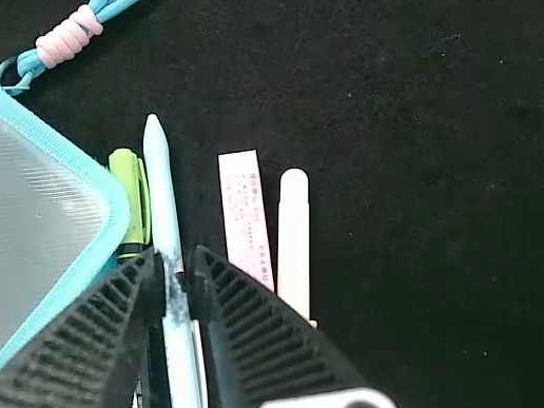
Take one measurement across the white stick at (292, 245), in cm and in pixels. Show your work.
Actual span ≈ 1.2 cm
Edge pixels: (278, 245), (309, 245)
Apparent span = 309 - 278 = 31 px
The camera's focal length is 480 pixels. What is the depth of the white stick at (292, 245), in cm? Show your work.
Distance = focal length * actual span / apparent span = 480 * 1.2 / 31 = 18.6 cm
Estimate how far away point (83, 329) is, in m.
0.106
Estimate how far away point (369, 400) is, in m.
0.079
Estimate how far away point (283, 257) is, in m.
0.193
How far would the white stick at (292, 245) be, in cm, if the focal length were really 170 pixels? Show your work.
Distance = focal length * actual span / apparent span = 170 * 1.2 / 31 = 6.6 cm
